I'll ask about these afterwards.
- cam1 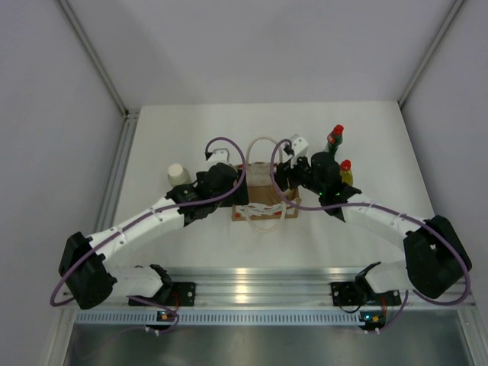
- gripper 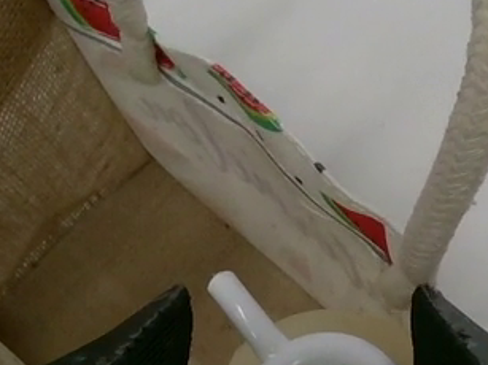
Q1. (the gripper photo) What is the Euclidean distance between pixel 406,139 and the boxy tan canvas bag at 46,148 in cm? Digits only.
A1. 18.3

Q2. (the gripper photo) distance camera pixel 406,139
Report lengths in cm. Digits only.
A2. 33.1

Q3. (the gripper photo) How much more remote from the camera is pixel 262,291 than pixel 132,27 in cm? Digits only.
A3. 12.0

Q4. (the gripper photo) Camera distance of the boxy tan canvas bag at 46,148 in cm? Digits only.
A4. 24.5

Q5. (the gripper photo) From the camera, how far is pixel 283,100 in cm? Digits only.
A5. 35.0

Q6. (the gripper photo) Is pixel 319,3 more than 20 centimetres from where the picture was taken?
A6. yep

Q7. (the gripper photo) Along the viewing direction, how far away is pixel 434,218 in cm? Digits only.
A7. 11.8

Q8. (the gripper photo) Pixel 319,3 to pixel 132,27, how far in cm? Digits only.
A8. 21.9

